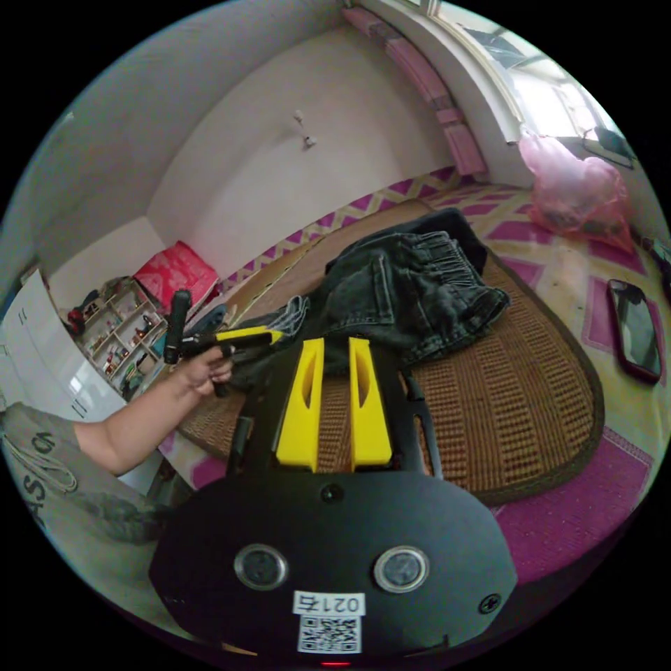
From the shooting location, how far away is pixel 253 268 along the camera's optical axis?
8.706 feet

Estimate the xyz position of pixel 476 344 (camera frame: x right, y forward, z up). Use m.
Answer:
(0.211, 0.261, -0.006)

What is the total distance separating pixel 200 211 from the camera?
2.152 meters

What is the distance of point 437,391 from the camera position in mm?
249

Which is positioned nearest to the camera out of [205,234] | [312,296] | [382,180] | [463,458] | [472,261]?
[463,458]

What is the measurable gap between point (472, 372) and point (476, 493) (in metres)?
0.157

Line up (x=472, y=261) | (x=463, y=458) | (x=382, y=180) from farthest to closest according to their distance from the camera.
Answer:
(x=382, y=180)
(x=472, y=261)
(x=463, y=458)

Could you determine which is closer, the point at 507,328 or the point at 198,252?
the point at 507,328

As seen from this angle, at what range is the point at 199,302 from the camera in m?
2.638

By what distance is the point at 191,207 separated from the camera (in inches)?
82.56

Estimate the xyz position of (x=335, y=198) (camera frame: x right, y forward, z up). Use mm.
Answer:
(-35, 1837, 1543)

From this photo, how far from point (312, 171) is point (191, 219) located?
2.101 meters

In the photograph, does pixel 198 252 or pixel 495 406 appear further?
pixel 198 252

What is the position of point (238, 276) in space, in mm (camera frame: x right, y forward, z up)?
(-1576, 2817, 1021)

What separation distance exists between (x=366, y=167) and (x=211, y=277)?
2797 mm

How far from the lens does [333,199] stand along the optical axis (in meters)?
1.844

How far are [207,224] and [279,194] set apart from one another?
1.347 meters

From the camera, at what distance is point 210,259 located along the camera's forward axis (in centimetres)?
273.2

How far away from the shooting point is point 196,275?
2.637 meters

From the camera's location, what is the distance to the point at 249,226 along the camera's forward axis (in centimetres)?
226.3

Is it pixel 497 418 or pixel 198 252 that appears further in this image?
pixel 198 252

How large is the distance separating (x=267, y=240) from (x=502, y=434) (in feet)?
9.375

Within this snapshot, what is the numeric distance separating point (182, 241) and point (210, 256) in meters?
0.702
